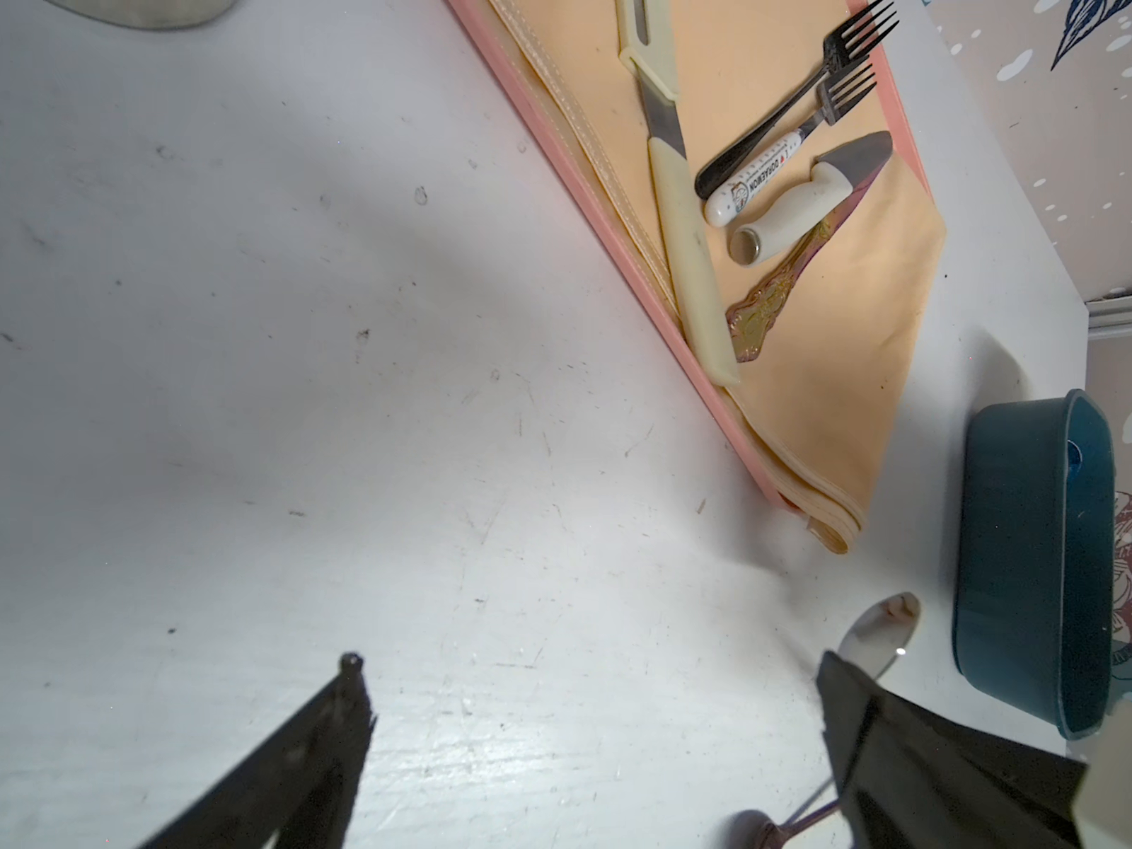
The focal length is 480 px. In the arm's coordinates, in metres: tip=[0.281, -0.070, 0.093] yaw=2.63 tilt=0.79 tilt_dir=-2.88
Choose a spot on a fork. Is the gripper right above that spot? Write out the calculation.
Fork: at (860, 33)
Going straight down, the gripper lands at: (455, 587)
Error right in the image ≈ 0.242 m
Error up in the image ≈ 0.282 m
Image right, in the arm's axes = (cos(yaw), sin(yaw)) = (cos(2.63), sin(2.63)) = (-0.872, 0.490)
Image up, in the arm's axes = (-sin(yaw), cos(yaw)) = (-0.490, -0.872)
Move = error right * image right + error up * image up = 0.242 * (-0.872, 0.490) + 0.282 * (-0.490, -0.872) = (-0.349, -0.127) m
Target = tip + move = (0.281, -0.070) + (-0.349, -0.127) = (-0.068, -0.197) m
Distance to move = sqrt((-0.349)^2 + (-0.127)^2) = 0.371 m
Lined up (within 0.02 m)? 0.371 >= 0.02, so no
